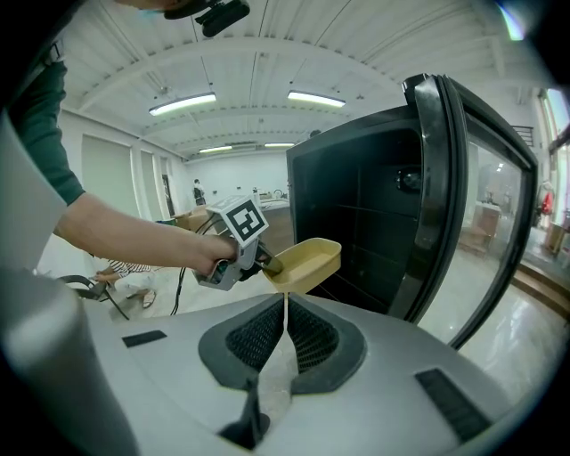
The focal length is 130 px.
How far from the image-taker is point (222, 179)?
497.6cm

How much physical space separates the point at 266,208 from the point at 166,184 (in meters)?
4.80

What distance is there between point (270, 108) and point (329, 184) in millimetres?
3487

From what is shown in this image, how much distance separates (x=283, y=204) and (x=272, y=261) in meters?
1.11

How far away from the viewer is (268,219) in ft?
3.92

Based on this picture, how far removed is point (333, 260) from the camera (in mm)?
260

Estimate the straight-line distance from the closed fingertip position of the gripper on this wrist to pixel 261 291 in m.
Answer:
1.28

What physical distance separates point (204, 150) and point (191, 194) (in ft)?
6.41

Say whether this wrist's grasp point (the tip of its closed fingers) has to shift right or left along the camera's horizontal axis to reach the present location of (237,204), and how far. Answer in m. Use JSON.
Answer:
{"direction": "left", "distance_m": 0.068}

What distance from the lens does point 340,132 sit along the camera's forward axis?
0.676 ft

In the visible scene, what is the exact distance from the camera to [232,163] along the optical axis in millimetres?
4876

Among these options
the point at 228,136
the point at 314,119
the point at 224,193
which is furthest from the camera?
the point at 224,193

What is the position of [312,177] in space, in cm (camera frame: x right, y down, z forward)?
(8.2, -15.3, 40.0)

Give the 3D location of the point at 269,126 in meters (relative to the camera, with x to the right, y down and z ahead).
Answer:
(-0.502, -3.090, 3.540)

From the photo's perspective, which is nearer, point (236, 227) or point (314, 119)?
point (236, 227)

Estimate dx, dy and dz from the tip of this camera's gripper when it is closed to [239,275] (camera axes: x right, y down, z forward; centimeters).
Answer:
(-7.8, 3.6, 12.4)

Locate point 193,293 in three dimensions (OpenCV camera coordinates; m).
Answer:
(-0.990, 0.716, 1.196)

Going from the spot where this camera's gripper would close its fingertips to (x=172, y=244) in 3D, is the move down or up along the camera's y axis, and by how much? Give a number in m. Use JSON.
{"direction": "up", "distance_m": 0.027}

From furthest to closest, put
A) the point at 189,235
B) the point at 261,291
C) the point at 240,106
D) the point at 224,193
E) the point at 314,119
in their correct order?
the point at 224,193
the point at 314,119
the point at 240,106
the point at 261,291
the point at 189,235

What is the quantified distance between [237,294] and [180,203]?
493.5 cm

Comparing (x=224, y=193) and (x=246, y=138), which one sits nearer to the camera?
(x=246, y=138)

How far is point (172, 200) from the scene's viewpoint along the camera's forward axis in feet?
12.76

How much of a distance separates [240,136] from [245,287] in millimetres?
4719

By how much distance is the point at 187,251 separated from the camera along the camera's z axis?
0.18 m

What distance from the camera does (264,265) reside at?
0.26m

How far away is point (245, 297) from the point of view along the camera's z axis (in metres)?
1.15
